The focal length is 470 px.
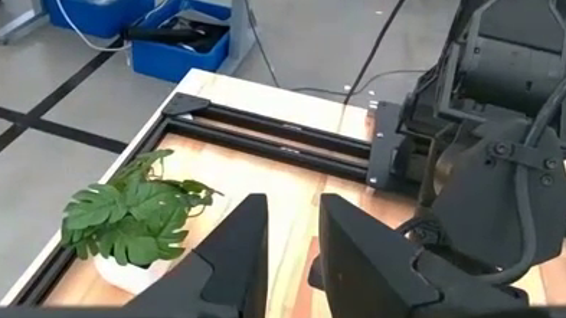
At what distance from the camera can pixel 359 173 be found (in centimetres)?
66.7

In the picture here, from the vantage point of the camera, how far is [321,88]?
245.6 centimetres

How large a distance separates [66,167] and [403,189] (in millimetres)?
1505

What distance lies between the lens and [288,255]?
562 millimetres

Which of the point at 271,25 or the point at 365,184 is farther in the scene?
the point at 271,25

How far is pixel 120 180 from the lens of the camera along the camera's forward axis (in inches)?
19.08

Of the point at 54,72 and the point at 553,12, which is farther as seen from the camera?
the point at 54,72

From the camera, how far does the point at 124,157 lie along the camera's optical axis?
63.1 centimetres

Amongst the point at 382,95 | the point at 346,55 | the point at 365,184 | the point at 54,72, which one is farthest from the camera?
the point at 346,55

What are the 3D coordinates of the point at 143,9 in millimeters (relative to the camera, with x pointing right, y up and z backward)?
(-821, 879, -2647)

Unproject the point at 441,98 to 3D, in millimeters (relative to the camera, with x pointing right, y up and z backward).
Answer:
(105, 41, -317)

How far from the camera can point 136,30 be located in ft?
7.397

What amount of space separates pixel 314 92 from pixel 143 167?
196.9 centimetres

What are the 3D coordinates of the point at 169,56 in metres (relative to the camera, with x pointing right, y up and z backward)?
(-0.562, 0.504, -2.243)

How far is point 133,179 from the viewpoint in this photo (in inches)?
17.52

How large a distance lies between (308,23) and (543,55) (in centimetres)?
282.4

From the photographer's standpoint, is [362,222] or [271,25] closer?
[362,222]

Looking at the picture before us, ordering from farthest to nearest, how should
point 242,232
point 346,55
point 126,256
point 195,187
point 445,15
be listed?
point 445,15 → point 346,55 → point 195,187 → point 126,256 → point 242,232

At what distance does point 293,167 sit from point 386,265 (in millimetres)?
606

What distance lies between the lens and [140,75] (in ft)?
7.622

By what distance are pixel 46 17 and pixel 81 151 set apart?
122.0cm

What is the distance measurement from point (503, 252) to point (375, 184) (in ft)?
1.320

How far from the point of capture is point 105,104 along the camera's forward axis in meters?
2.109
